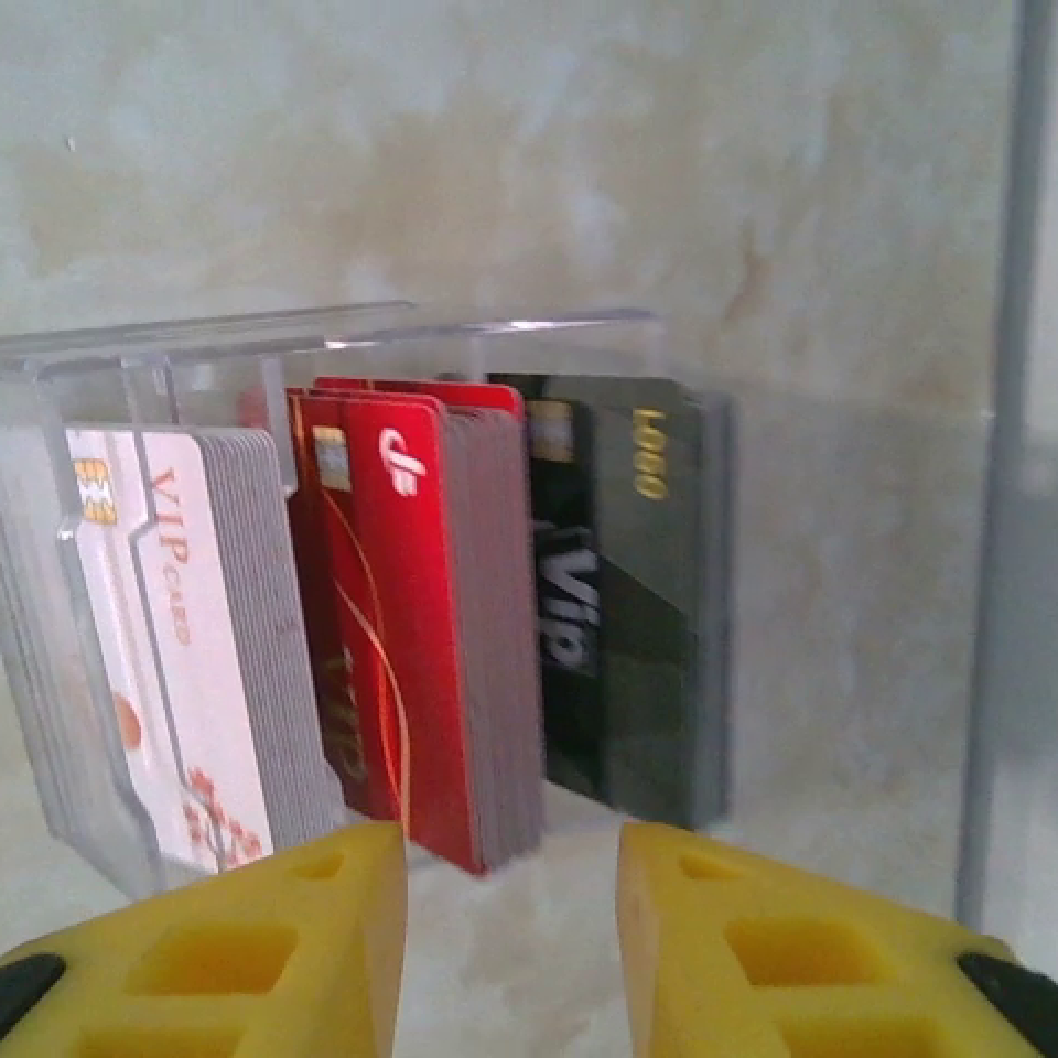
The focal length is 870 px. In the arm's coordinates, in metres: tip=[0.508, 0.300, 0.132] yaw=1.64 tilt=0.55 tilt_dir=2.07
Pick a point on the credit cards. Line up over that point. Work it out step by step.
Credit cards: at (433, 640)
Spot straight below the gripper: (323, 664)
Offset right in the image ~ 0.015 m
Offset up in the image ~ 0.006 m
Image right, in the arm's axes = (cos(yaw), sin(yaw)) = (cos(1.64), sin(1.64)) = (-0.069, 0.998)
Image up, in the arm's axes = (-sin(yaw), cos(yaw)) = (-0.998, -0.069)
Move = offset right * image right + offset up * image up = 0.015 * (-0.069, 0.998) + 0.006 * (-0.998, -0.069) = (-0.007, 0.015) m
Target = tip + move = (0.508, 0.300) + (-0.007, 0.015) = (0.501, 0.315) m
Distance to move = sqrt((-0.007)**2 + 0.015**2) = 0.017 m
Lined up already (within 0.02 m)? 0.017 < 0.02, so yes
